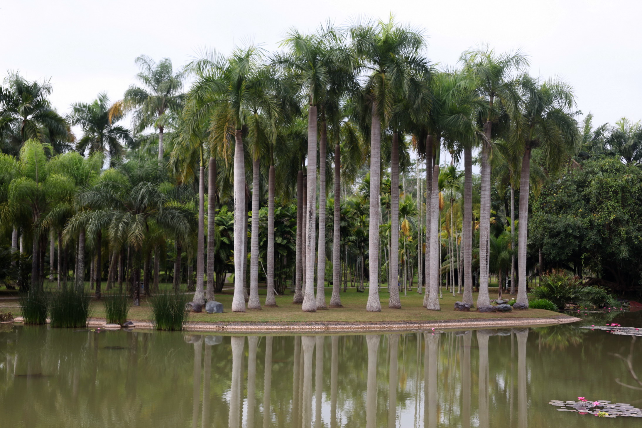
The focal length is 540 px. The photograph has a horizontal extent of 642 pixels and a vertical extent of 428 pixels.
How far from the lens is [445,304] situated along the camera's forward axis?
101 feet

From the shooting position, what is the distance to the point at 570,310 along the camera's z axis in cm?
3167

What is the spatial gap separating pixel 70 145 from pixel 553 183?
40.0m

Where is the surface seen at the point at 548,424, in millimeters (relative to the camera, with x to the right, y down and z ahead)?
(3462, 3203, 8172)

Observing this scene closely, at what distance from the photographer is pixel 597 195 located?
1405 inches

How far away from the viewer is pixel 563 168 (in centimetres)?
3709

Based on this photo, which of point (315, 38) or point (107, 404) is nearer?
point (107, 404)

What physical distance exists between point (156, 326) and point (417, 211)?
26.7 m

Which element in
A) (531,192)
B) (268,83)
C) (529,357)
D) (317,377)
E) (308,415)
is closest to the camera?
(308,415)

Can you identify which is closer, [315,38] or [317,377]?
[317,377]

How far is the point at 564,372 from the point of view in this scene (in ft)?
41.5

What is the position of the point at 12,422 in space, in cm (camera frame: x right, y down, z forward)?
(-446, 301, 776)

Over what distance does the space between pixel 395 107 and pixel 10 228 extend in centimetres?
2132

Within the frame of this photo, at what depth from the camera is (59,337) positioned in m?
16.1

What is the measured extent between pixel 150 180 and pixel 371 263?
11166mm

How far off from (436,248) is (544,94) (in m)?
9.30

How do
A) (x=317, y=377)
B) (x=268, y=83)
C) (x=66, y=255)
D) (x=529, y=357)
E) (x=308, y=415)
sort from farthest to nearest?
(x=66, y=255) > (x=268, y=83) > (x=529, y=357) > (x=317, y=377) > (x=308, y=415)

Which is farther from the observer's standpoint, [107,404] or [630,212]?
[630,212]

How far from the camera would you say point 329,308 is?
80.9 ft

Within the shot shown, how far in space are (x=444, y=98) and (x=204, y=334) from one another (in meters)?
14.9

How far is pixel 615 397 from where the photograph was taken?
32.8 ft

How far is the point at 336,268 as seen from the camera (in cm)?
2602

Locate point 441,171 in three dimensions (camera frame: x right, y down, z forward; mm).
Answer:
(7656, -2695, 34094)
